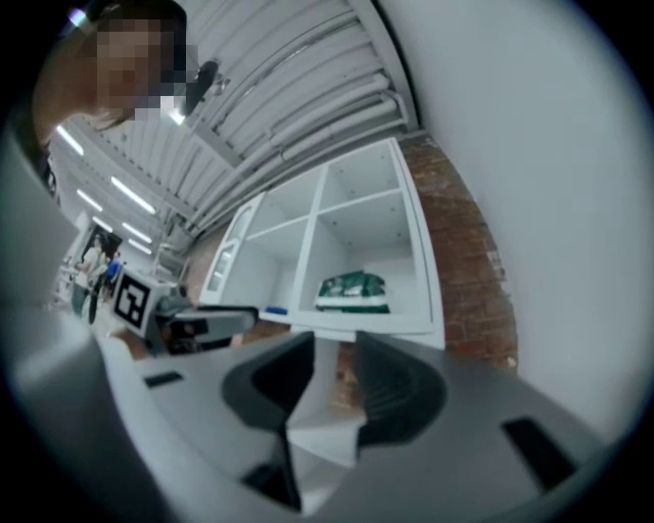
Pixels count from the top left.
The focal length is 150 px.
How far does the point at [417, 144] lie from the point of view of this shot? 87 centimeters.
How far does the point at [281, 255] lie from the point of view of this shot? 77 centimeters.
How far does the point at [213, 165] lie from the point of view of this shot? 168 centimeters.
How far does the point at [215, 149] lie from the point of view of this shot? 132 centimeters.
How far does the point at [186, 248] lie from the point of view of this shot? 308 centimeters.
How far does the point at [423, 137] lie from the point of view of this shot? 88 centimeters.
